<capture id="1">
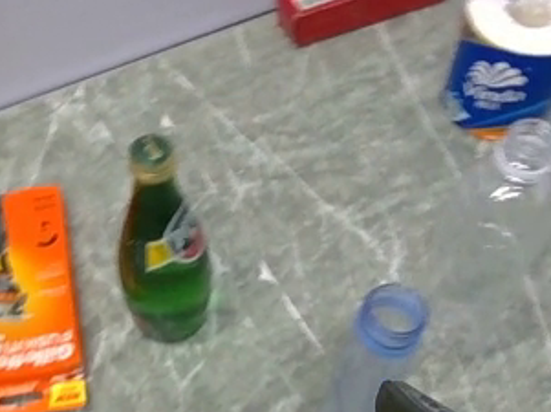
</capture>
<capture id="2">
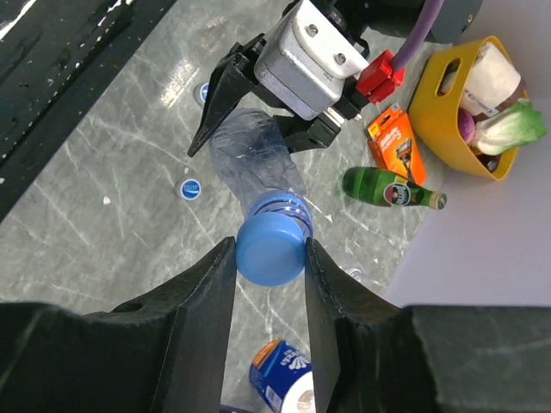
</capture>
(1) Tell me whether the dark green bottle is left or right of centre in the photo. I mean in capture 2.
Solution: Right.
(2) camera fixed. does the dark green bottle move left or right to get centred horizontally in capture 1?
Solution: Right.
